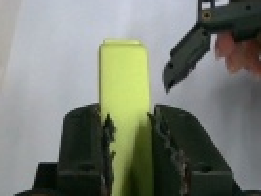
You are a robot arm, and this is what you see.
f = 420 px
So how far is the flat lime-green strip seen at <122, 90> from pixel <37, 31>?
The distance is about 12.9 in.
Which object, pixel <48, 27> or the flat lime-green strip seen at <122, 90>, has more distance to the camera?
Pixel <48, 27>, I'd say.
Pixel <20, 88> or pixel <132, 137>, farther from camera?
Pixel <20, 88> is deeper.
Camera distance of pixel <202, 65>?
The camera is 15.2 in from pixel <202, 65>.
